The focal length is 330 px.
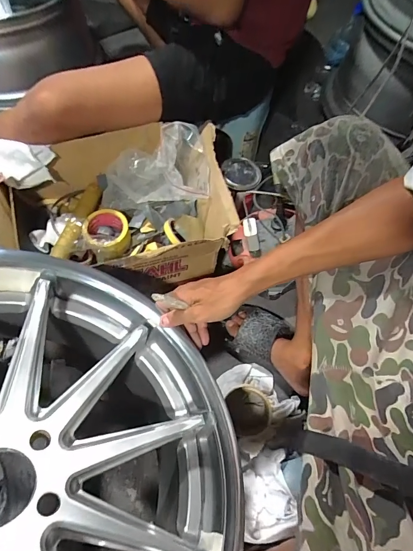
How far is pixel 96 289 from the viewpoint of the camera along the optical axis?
473mm

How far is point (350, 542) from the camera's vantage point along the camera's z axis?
0.28 m

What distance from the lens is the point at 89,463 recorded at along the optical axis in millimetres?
356

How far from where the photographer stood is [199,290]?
0.43 metres

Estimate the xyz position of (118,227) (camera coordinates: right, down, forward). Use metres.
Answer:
(-0.203, -0.108, 0.756)

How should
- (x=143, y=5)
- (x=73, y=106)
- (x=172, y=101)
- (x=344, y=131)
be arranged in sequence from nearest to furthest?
(x=344, y=131) → (x=73, y=106) → (x=172, y=101) → (x=143, y=5)

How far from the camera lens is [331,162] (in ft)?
1.43

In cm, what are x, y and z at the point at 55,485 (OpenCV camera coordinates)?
(-16.4, 22.8, 33.4)

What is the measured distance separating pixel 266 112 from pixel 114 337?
2.420 ft

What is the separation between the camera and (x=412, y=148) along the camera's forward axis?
23.24 inches

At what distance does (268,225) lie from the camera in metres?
0.77

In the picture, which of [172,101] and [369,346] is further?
[172,101]

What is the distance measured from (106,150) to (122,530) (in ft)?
2.39

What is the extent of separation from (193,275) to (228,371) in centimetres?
21.5

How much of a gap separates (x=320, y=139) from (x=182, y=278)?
34.9cm

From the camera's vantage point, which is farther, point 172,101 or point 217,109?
point 217,109

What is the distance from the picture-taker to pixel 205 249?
1.967ft

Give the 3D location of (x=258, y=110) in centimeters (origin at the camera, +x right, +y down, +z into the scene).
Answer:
(12.9, -41.8, 87.7)

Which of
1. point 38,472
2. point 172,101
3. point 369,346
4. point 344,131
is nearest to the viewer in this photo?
point 38,472

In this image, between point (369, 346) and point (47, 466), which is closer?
point (47, 466)

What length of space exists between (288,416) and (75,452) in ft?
1.37

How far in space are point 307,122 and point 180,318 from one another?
0.91m

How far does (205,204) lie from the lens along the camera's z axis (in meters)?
0.69
